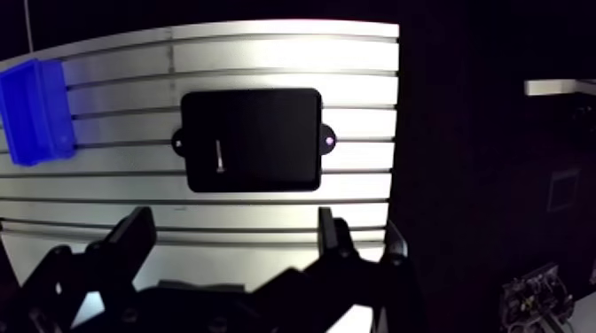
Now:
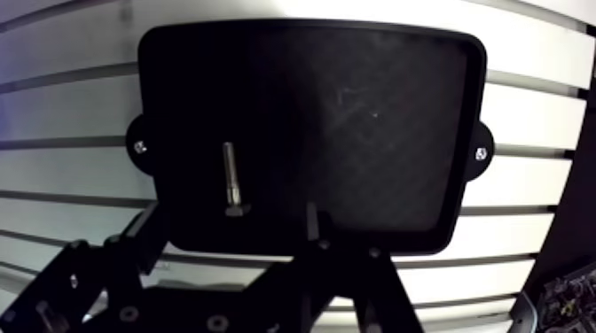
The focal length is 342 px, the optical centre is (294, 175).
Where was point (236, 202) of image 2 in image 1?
[220, 166]
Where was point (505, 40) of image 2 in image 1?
[338, 88]
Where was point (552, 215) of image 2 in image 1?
[390, 174]
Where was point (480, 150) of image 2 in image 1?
[328, 138]
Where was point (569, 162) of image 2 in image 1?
[393, 144]
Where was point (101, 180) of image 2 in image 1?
[155, 161]
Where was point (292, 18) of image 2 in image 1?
[242, 89]
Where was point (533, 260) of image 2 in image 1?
[387, 203]
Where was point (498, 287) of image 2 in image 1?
[368, 221]
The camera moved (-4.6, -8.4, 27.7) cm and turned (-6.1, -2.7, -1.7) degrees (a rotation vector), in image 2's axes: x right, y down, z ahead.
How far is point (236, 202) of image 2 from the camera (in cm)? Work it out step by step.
Match in image 1: (220, 166)
Lens distortion: small
With the camera's turn undone = (220, 166) rotated by (6.1, 2.7, 1.7) degrees = (237, 128)
Disparity in y = 128 - 202 = -74 px
Pixels from centre = 128 - 175 = -47 px
Depth = (focal length * move down - pixels from centre * move ahead) / disparity = (342 * (-8.4) - (-47) * 27.7) / (-74) = (-2872.8 - (-1301.9)) / (-74) = -1570.9 / (-74) = 21.2 cm
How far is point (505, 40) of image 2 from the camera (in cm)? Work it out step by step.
Match in image 1: (338, 88)
Lens distortion: too large to triangulate
Estimated depth: about 17.2 cm
